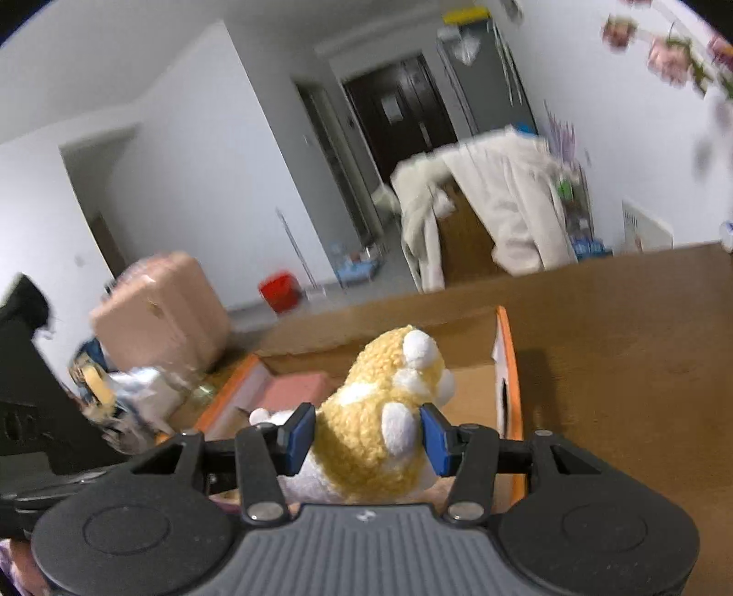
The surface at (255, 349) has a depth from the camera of 2 feet.
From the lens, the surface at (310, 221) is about 9 feet away.
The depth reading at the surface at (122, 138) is 8 feet.
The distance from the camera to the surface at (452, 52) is 6 feet.
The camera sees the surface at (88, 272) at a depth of 7 feet.
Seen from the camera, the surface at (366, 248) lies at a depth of 12 feet.
